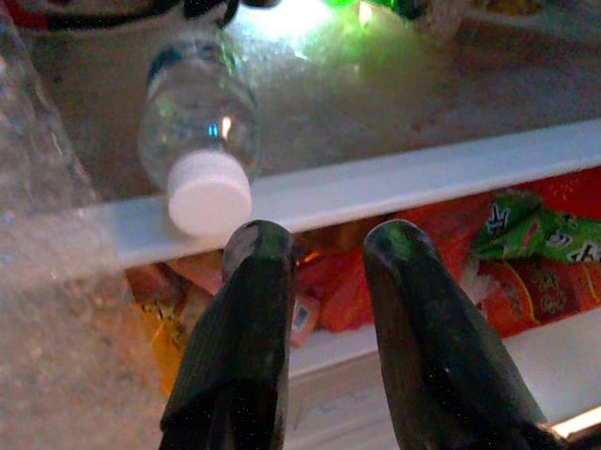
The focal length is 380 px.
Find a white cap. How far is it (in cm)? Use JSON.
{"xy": [209, 201], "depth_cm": 16.0}
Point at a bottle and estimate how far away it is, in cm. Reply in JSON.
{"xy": [199, 133], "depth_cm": 17.5}
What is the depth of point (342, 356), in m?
0.37
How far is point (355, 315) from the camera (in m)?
0.36
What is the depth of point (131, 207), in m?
0.18
